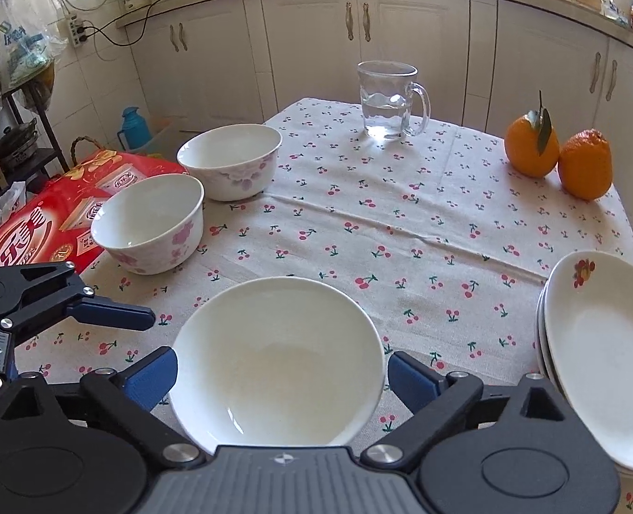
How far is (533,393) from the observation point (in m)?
0.076

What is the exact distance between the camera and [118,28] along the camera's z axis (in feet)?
4.132

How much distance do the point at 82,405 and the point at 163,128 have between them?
1.851m

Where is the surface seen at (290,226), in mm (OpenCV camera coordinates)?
(-25, -29, 326)

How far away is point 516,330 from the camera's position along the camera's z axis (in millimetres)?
231

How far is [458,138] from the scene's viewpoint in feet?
1.488

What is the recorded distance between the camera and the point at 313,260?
29.3 cm

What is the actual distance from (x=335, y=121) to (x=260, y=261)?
0.306 meters

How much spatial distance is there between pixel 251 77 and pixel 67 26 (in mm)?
951

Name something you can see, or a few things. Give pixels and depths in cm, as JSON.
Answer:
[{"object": "cherry-print cloth", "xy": [412, 243], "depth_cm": 30.2}, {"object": "red package", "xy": [59, 215], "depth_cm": 43.4}]

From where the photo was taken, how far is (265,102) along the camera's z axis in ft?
4.493

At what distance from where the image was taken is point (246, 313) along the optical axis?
0.585 ft

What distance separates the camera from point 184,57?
1340mm

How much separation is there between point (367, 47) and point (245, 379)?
1188mm

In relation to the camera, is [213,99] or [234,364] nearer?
[234,364]

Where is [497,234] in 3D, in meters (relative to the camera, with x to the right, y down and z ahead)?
(0.179, -0.024, 0.308)

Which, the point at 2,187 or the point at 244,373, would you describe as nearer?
the point at 244,373

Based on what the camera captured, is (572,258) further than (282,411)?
Yes
